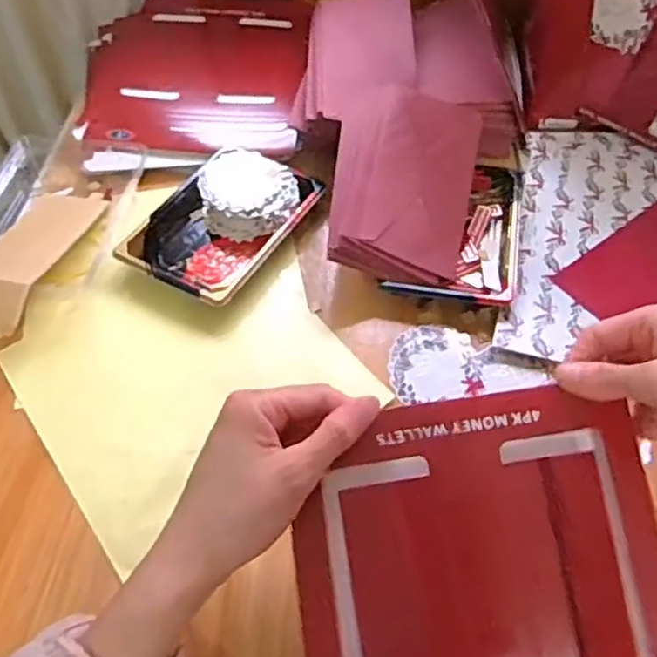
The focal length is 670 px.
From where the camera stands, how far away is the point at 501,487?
362 mm

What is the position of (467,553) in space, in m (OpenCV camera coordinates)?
(0.075, 0.119, 0.360)

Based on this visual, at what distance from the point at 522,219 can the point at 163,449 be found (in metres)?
0.36

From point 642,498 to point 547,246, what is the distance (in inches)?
10.47

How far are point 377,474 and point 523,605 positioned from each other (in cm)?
10.0

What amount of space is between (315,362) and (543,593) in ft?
0.78

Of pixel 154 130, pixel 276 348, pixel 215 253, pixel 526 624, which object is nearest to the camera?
pixel 526 624

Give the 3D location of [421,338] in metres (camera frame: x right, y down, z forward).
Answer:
(0.075, 0.007, 0.529)

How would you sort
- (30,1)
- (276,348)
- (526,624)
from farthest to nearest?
(30,1)
(276,348)
(526,624)

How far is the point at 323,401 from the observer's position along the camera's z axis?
0.37 meters

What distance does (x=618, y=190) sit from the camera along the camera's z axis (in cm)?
60.7

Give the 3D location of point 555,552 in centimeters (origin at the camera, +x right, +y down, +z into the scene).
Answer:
(12.1, 11.7, 35.4)

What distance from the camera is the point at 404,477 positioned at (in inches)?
14.41

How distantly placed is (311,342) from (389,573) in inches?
8.61

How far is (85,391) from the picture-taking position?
0.51 meters

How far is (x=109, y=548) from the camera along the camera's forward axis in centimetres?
44.4

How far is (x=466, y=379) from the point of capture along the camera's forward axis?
50.5cm

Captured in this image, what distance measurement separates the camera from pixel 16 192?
24.35 inches

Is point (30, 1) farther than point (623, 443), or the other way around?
point (30, 1)

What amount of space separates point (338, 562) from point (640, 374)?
0.18 meters

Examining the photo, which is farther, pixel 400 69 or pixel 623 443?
pixel 400 69

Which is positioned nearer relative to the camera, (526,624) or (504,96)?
(526,624)

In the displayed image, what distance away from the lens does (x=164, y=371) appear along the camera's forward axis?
52.0 centimetres
